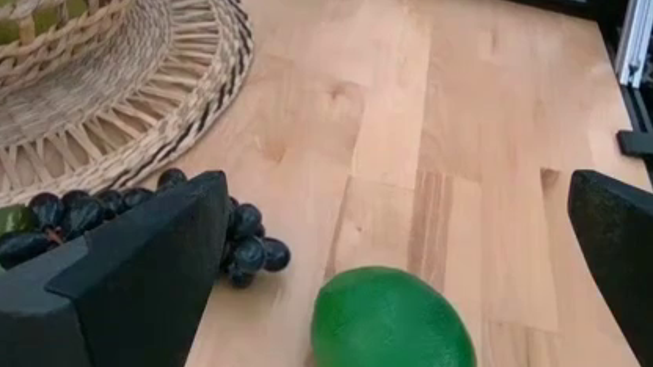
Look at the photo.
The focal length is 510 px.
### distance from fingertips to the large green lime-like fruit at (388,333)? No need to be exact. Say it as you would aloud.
One hundred thirty-two millimetres.

